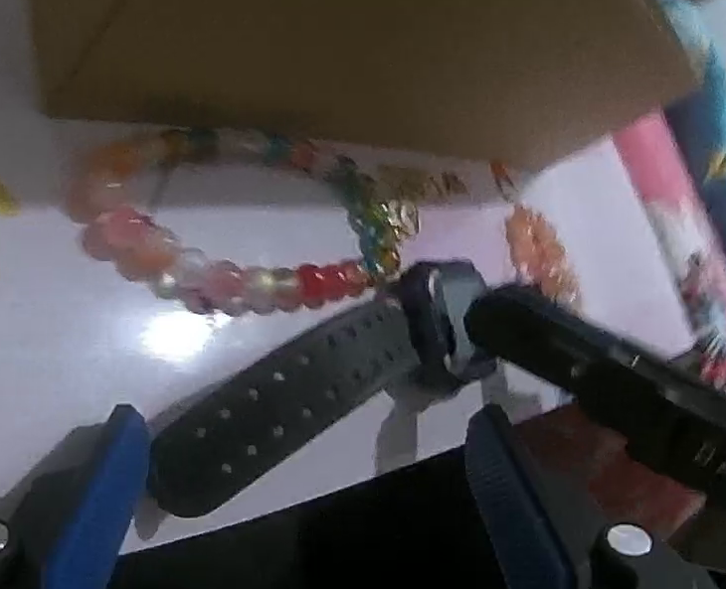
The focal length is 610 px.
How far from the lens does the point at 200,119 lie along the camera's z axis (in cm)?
17.4

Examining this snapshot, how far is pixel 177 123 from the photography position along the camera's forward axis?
0.171m

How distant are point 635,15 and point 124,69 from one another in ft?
0.581

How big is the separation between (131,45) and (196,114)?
0.042 metres

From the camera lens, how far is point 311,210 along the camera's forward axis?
20.2cm

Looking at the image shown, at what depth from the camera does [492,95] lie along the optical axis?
23.3cm

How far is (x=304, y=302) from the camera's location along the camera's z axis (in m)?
0.184

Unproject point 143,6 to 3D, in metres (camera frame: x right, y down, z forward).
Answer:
(-0.047, -0.064, 0.118)

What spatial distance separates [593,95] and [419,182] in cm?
9.8

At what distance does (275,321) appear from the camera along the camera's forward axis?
173mm

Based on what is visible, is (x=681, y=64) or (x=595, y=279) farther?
(x=595, y=279)

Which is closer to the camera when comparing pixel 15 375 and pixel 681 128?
pixel 15 375

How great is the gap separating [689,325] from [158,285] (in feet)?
1.441

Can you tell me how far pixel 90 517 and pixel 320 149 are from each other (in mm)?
165

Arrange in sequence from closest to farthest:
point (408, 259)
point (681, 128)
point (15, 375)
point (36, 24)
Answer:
1. point (15, 375)
2. point (36, 24)
3. point (408, 259)
4. point (681, 128)

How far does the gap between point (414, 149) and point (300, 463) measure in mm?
154

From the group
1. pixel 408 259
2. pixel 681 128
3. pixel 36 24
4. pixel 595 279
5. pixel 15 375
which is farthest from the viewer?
pixel 681 128

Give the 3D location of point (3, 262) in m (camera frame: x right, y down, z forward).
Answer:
(-0.079, -0.007, 0.118)

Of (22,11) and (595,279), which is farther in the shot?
(595,279)

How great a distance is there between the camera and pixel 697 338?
1.464 feet

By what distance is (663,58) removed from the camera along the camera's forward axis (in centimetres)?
24.1

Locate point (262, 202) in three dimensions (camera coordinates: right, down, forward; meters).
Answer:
(-0.031, -0.029, 0.186)

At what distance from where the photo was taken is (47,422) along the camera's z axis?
0.115m
